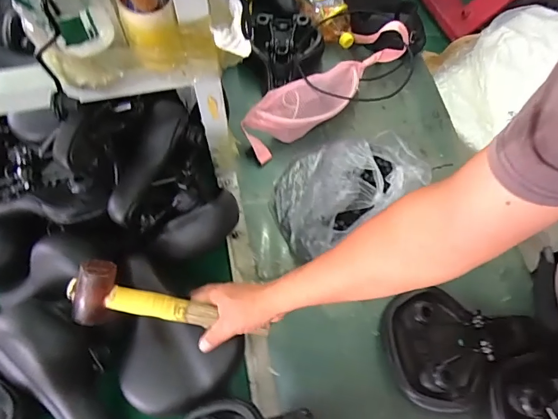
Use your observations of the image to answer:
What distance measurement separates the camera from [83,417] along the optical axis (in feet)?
1.91

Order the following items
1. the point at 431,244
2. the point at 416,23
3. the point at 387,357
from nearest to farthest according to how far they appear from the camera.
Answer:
the point at 431,244 → the point at 387,357 → the point at 416,23

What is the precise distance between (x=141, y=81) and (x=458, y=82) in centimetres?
90.9

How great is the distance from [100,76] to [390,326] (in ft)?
1.85

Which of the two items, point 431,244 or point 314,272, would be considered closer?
point 431,244

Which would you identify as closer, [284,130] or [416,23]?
[284,130]

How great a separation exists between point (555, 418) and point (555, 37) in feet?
3.22

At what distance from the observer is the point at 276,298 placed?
0.54m

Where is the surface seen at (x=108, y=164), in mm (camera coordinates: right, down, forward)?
(-277, -72, 658)

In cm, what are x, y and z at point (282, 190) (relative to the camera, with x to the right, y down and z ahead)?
(0.8, -3.6, 78.3)

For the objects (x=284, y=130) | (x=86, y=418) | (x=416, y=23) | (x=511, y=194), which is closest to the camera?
(x=511, y=194)

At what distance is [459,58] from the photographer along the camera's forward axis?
1186mm

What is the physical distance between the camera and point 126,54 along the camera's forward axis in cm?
51.3

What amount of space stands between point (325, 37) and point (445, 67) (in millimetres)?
434

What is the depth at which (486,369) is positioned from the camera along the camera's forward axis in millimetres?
617

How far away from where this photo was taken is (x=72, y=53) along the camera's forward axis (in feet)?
1.60

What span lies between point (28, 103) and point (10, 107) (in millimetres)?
25

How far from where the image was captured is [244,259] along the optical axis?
744 millimetres

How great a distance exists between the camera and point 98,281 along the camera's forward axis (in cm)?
53.5

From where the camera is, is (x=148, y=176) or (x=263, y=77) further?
(x=263, y=77)

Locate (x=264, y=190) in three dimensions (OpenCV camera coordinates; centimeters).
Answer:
(-2.8, -3.9, 81.1)

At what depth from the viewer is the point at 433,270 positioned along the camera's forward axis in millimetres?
428

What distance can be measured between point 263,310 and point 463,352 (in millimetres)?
332
